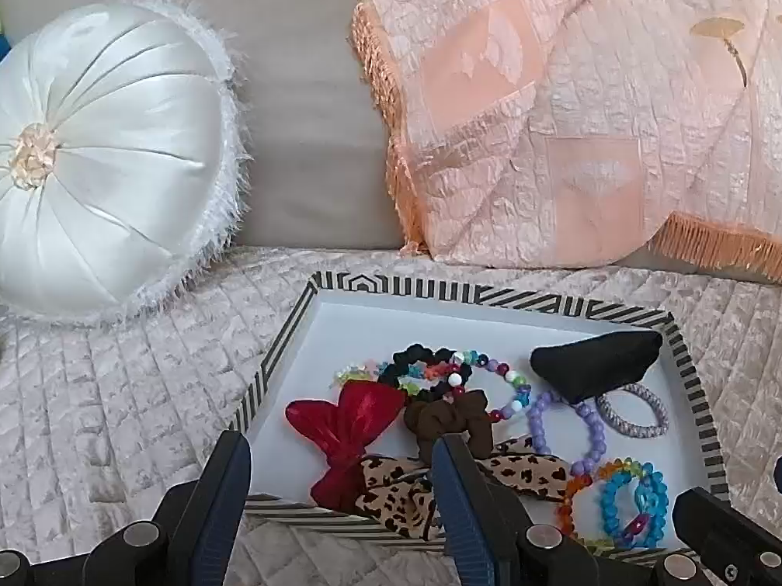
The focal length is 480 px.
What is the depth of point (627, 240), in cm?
43.4
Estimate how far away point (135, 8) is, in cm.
40.1
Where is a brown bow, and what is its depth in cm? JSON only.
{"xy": [446, 419], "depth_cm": 28.0}
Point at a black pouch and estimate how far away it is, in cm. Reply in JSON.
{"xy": [594, 361], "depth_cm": 31.8}
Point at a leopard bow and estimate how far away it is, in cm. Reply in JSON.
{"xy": [400, 493], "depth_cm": 26.1}
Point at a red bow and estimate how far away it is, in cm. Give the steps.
Pixel: (345, 438)
Opposite edges: (285, 412), (366, 451)
Span in pixels = √((366 - 285)² + (451 - 412)²) = 90 px
Physical span ≈ 5.8 cm
Distance = focal length · physical span / span in pixels = 480 · 5.8 / 90 = 30.9 cm
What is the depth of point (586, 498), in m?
0.270
